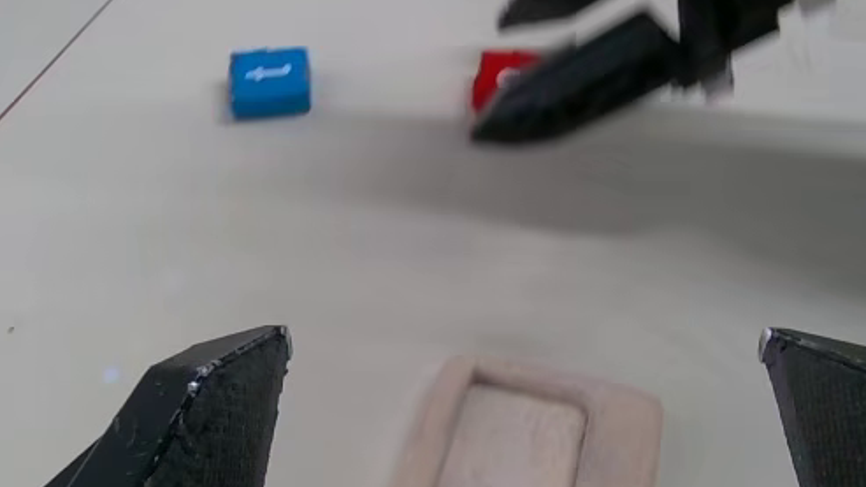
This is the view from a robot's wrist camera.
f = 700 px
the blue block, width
1.1 inches.
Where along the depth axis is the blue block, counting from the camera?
10.2 inches.
